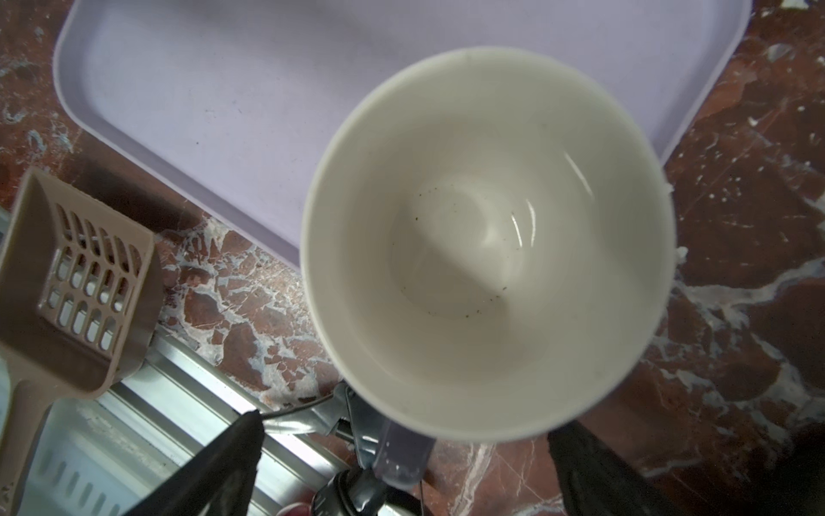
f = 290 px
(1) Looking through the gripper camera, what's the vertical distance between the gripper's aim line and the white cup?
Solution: Up by 0.028 m
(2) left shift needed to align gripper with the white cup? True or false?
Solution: False
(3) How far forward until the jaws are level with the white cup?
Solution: About 0.077 m
